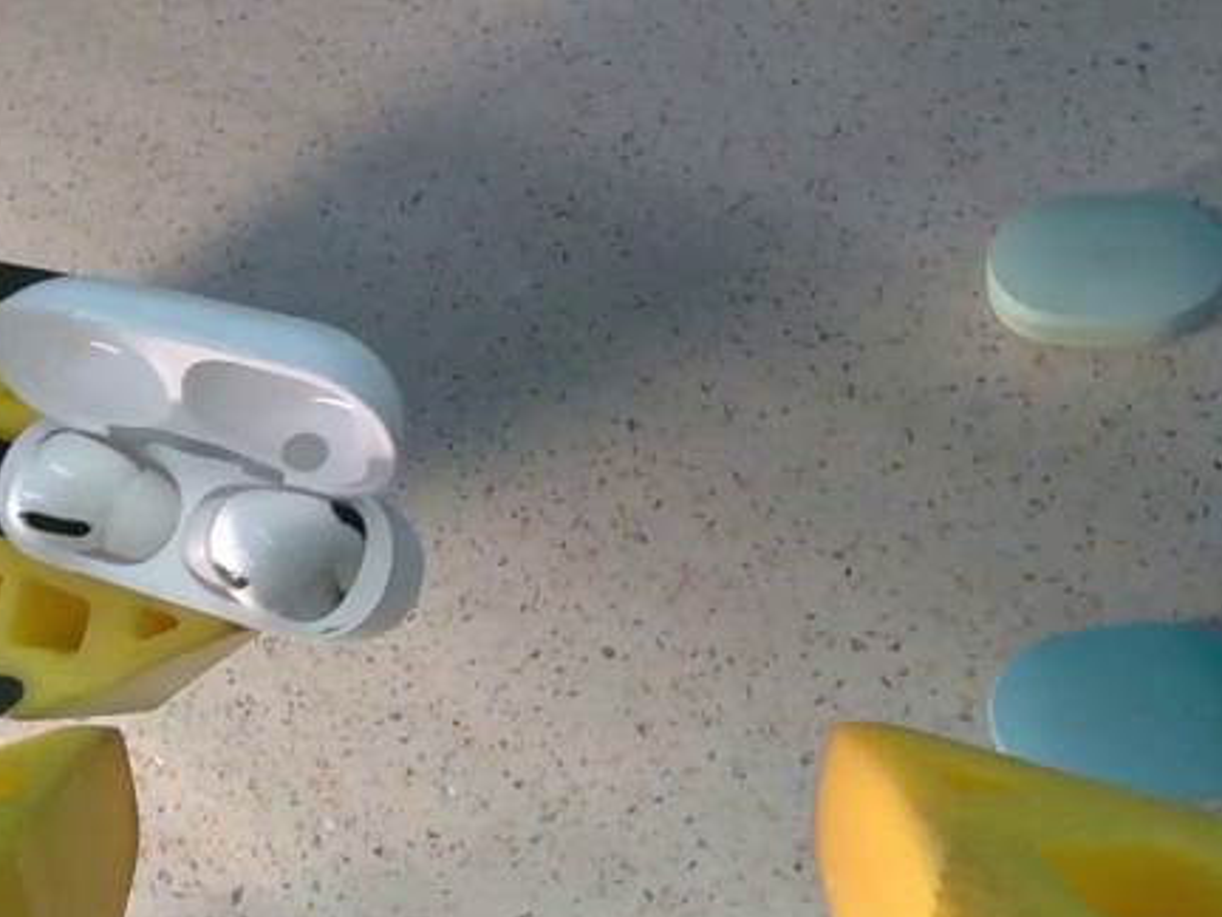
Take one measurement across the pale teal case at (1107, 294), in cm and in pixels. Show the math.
True size ~ 4.4 cm
Edges: (1104, 195), (1110, 348)
Size in the image = sqrt((1110 - 1104)**2 + (348 - 195)**2) = 153 px
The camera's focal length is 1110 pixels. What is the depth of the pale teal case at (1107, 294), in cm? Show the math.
Depth = focal length * true size / size in the image = 1110 * 4.4 / 153 = 31.9 cm
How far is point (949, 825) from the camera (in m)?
0.071
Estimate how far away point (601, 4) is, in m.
0.451
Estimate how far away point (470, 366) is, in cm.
39.6
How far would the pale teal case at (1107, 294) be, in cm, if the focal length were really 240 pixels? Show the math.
Depth = focal length * true size / size in the image = 240 * 4.4 / 153 = 6.9 cm
